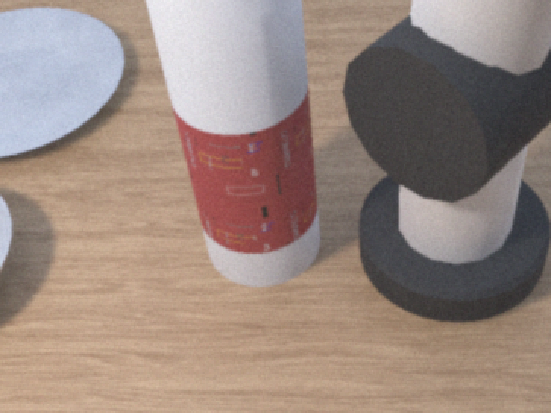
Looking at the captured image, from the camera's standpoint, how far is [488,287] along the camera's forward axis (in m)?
0.554

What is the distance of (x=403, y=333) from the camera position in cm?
57.7

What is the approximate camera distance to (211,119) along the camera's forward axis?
49.6 centimetres

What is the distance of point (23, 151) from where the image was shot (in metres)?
0.714

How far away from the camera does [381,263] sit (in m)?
0.578

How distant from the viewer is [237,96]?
0.480 meters

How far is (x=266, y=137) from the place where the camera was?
508mm

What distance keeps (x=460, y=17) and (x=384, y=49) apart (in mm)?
47

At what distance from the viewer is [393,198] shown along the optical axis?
2.023ft

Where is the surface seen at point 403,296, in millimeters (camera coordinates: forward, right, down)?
(575, 90, 63)

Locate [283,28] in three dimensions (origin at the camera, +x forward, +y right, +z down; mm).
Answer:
(464, 4, -99)

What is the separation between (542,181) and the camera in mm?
661

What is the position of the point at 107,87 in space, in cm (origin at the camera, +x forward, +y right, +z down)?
(76.6, -15.4, -10.9)
